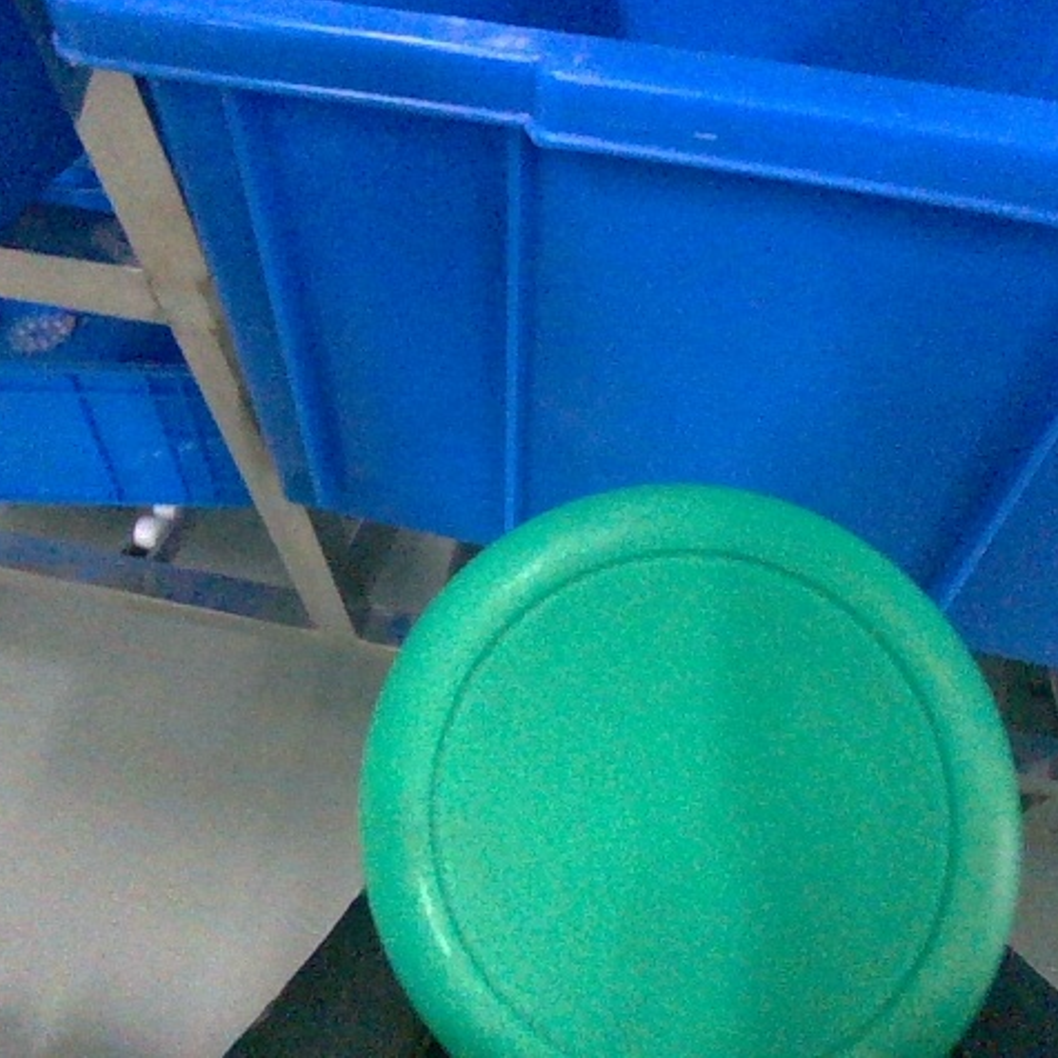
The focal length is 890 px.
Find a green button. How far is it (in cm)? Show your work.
Pixel: (692, 803)
Edges: (365, 772), (1012, 772)
Apparent size = 1012 − 365 = 647 px
Actual size ≈ 4.7 cm
Distance = focal length × actual size / apparent size = 890 × 4.7 / 647 = 6.5 cm
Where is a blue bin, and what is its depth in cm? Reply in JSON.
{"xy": [887, 270], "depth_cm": 19.3}
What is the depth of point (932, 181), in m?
0.17
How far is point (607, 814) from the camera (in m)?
0.07
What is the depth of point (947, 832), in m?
0.06
